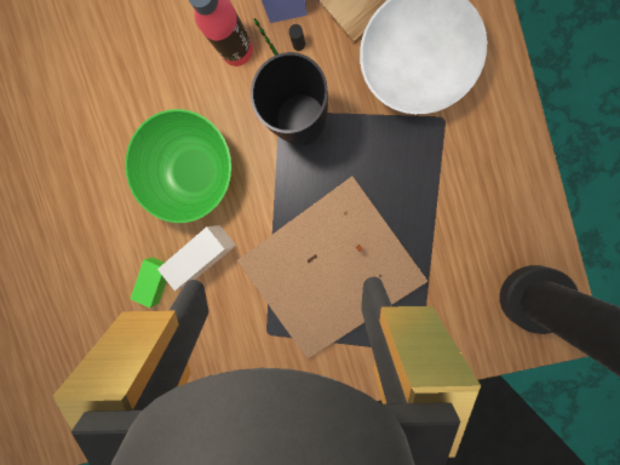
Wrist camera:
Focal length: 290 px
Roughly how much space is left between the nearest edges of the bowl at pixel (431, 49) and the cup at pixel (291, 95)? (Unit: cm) 5.4 centimetres
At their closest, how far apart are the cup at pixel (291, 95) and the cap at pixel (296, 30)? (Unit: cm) 5.7 centimetres
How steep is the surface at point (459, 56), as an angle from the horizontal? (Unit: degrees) 36°
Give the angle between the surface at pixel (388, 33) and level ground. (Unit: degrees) 36°
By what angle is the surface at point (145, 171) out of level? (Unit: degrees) 54°
